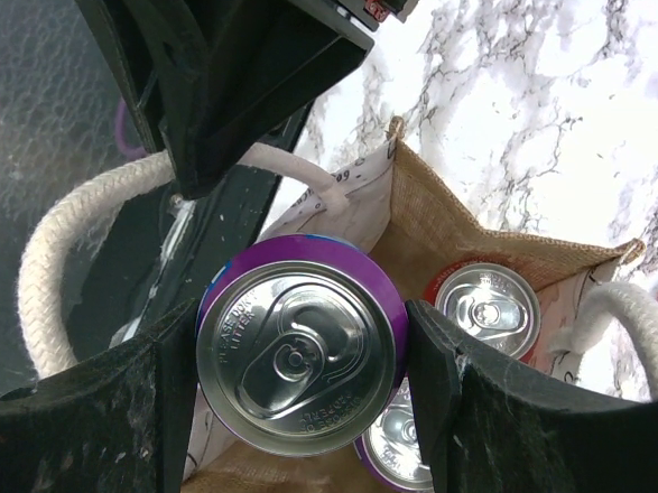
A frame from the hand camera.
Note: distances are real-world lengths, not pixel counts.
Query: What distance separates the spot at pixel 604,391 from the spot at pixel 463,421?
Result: about 299 millimeters
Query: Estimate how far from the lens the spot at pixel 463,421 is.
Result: about 85 millimeters
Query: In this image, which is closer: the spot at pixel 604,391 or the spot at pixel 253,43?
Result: the spot at pixel 253,43
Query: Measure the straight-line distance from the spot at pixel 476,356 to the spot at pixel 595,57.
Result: about 396 millimeters
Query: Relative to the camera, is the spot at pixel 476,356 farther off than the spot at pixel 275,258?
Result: no
